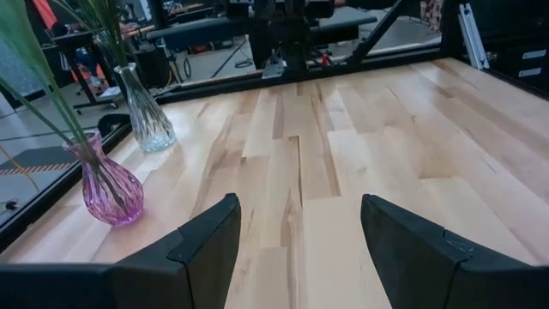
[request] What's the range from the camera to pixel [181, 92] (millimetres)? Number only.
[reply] 727
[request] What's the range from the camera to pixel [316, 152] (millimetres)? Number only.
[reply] 392
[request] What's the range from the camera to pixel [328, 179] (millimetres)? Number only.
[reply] 337
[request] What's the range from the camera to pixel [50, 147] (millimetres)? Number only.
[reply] 2955
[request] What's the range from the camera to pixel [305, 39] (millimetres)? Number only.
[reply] 649
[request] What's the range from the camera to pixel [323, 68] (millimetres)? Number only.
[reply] 669
